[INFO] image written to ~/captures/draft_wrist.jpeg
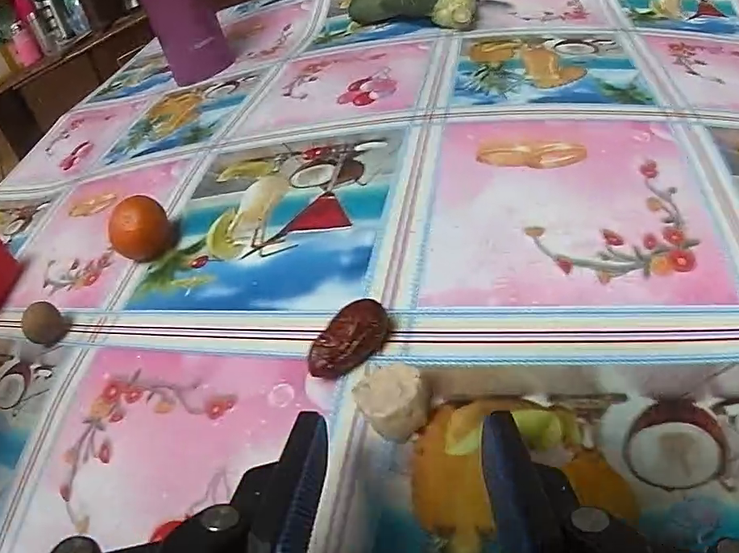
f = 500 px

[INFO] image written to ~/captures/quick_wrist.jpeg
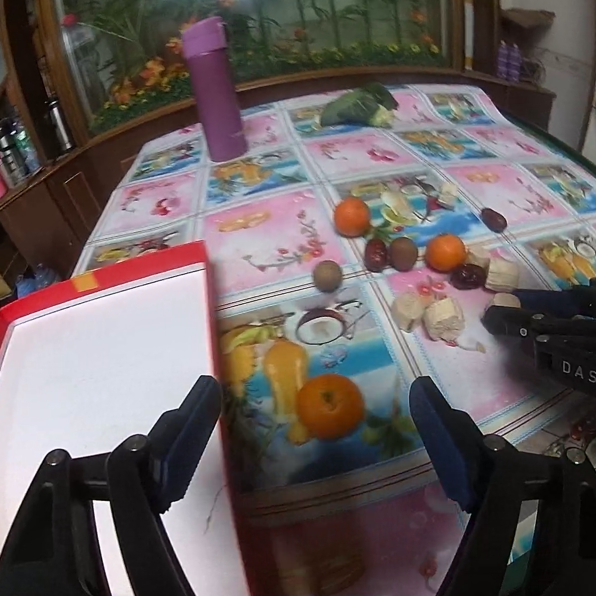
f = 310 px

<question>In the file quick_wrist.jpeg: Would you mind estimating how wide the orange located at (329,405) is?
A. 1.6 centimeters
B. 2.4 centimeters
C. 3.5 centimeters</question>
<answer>C</answer>
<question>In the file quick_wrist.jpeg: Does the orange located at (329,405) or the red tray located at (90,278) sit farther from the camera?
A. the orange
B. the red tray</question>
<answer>B</answer>
